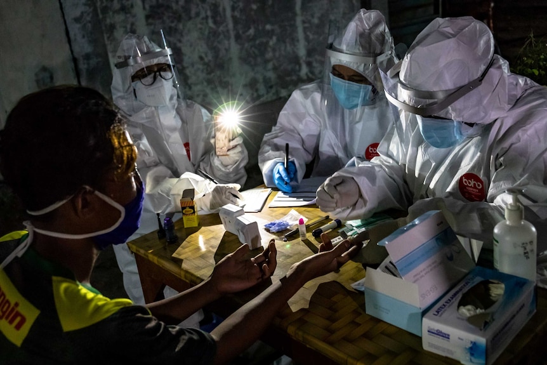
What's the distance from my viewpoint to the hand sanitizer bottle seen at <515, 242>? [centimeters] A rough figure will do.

roughly 131cm

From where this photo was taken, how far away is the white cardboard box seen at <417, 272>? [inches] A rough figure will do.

roughly 51in

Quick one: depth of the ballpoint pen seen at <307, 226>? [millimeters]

roughly 1798mm

